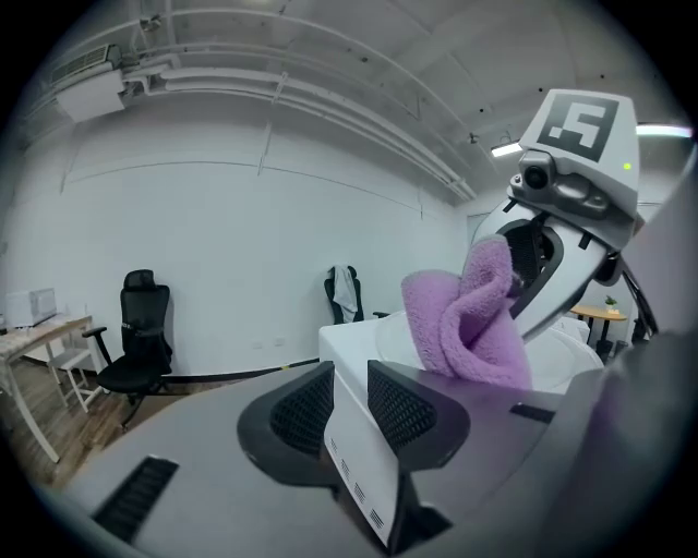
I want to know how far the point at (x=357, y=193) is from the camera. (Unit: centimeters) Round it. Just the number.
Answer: 192
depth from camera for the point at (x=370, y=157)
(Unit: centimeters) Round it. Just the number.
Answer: 199
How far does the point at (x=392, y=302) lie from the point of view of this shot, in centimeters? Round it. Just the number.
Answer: 231
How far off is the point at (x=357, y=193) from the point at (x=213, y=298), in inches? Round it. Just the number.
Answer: 77
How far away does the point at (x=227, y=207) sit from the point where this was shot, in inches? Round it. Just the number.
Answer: 50
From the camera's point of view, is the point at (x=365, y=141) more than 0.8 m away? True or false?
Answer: True
